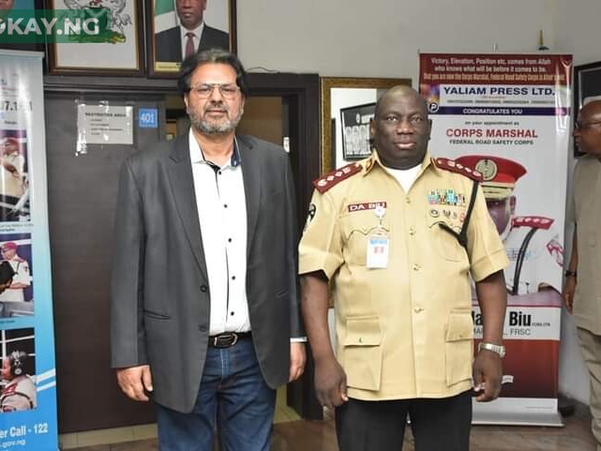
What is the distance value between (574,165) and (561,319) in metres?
0.89

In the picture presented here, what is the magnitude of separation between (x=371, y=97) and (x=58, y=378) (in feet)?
7.54

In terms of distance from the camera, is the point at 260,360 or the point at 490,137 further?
the point at 490,137

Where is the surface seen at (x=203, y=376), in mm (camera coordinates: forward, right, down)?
(1722, -264, 413)

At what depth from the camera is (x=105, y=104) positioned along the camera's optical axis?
3334mm

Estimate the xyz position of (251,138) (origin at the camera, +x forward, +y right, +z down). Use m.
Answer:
(1.88, -0.15, -0.26)

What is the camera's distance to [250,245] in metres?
1.74

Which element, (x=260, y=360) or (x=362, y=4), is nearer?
(x=260, y=360)

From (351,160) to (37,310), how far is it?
1.81 m

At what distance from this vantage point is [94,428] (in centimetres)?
348

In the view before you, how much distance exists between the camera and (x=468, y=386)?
5.59 ft

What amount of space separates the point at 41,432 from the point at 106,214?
45.1 inches

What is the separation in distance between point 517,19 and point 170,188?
284 cm

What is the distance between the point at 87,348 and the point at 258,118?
1.74 meters

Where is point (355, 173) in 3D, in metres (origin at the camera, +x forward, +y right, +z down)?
(1.76, 0.15, -0.14)

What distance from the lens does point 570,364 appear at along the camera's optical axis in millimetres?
3683

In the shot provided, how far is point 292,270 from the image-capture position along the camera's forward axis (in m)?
1.84

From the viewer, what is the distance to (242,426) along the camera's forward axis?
6.02 ft

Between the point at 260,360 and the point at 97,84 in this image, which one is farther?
the point at 97,84

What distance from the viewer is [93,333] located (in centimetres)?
341

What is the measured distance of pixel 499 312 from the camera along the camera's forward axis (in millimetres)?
1741
